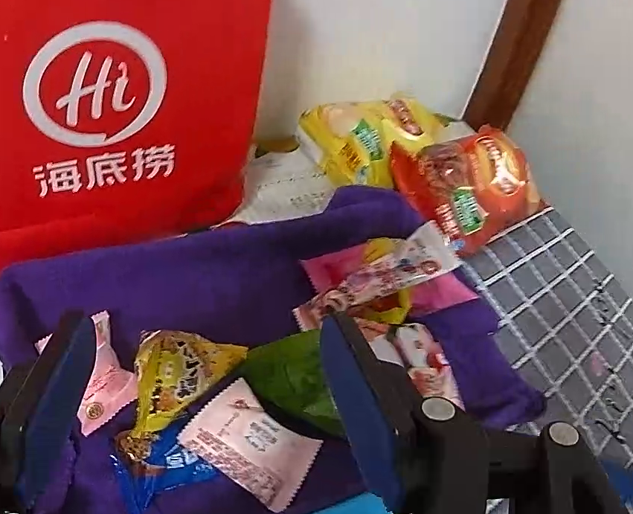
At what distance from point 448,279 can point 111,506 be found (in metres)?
0.26

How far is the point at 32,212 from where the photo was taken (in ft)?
0.86

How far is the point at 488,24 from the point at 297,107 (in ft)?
1.08

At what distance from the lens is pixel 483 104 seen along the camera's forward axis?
659 millimetres

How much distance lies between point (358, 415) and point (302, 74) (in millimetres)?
417

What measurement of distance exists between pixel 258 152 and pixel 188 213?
14.3 centimetres

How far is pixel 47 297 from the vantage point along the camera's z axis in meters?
0.27

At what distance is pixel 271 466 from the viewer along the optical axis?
25.0 cm

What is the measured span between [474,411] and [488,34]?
0.52 m

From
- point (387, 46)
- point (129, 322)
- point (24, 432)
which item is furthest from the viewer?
point (387, 46)

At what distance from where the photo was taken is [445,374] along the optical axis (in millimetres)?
289

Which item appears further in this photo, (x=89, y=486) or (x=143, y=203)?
(x=143, y=203)

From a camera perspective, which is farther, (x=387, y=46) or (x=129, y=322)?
(x=387, y=46)

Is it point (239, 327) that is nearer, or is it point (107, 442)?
point (107, 442)

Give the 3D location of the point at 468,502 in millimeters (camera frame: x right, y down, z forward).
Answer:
(25, 38, 61)

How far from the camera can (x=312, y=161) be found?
0.47 meters

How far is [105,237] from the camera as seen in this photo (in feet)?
1.02

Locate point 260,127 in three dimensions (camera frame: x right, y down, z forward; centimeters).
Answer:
(-5.7, -13.7, 47.0)

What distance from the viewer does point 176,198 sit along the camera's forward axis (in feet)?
1.05

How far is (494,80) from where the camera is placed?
62.5 centimetres

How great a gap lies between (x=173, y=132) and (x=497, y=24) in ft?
1.75

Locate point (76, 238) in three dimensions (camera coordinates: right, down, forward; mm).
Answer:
(-171, -11, 297)

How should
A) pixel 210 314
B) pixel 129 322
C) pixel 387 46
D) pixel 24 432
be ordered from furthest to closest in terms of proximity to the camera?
pixel 387 46 > pixel 210 314 > pixel 129 322 > pixel 24 432
